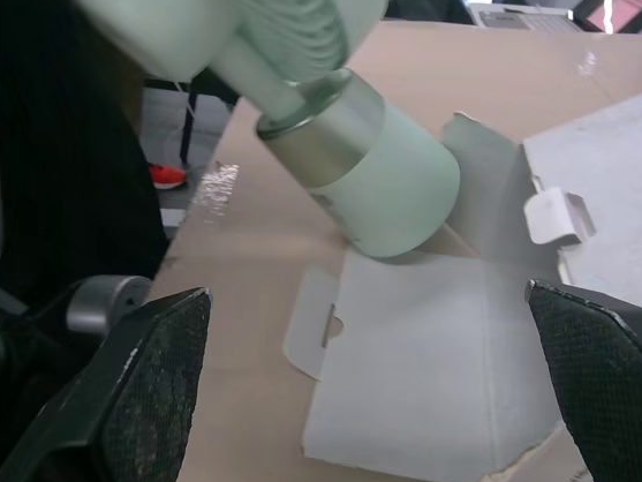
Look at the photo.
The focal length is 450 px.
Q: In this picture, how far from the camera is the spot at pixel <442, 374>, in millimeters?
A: 223
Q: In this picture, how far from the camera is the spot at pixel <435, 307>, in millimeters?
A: 256
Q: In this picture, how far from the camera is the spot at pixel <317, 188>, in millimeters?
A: 248
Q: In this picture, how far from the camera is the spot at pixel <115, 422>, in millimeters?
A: 58
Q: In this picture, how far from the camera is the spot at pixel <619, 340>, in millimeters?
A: 68
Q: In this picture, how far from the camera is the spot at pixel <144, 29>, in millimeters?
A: 170
